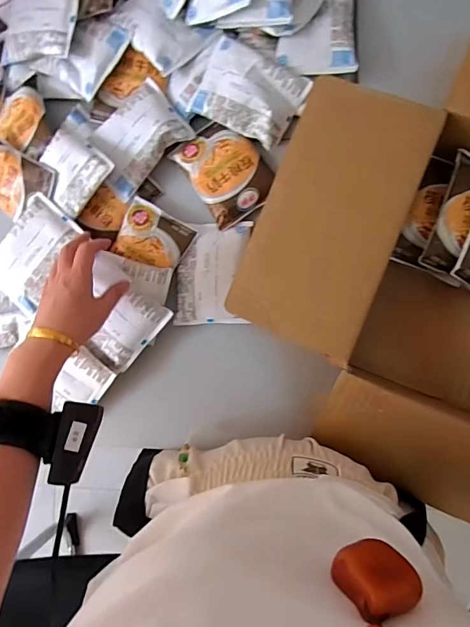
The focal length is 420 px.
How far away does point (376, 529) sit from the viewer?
28.1 cm

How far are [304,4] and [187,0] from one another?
140mm

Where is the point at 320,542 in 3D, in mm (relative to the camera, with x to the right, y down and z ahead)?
(50, 135, 245)

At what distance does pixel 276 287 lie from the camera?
0.413m

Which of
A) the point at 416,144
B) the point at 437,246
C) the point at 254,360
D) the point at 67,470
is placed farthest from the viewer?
the point at 254,360

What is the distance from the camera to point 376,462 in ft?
1.501

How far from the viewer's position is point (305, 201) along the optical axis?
1.347ft

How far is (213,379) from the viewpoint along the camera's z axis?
1.721 ft

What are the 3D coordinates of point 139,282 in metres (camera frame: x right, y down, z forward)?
(-0.115, -0.037, 0.505)

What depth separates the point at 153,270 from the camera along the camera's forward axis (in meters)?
0.510

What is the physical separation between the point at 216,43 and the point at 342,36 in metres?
0.151

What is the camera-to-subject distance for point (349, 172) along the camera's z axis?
405 mm

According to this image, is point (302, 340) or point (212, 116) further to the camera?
point (212, 116)

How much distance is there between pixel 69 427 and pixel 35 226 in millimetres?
277

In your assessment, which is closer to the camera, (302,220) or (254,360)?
(302,220)

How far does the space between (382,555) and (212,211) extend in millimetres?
414

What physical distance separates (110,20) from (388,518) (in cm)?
61.9

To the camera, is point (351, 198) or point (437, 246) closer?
point (351, 198)

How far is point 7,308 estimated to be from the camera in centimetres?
54.1

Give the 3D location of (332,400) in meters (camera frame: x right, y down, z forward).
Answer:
(0.102, 0.091, 0.438)

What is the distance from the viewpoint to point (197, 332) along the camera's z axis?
526 mm

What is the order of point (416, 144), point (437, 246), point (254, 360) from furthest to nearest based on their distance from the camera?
point (254, 360) > point (437, 246) > point (416, 144)

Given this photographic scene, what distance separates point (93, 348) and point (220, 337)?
161 millimetres
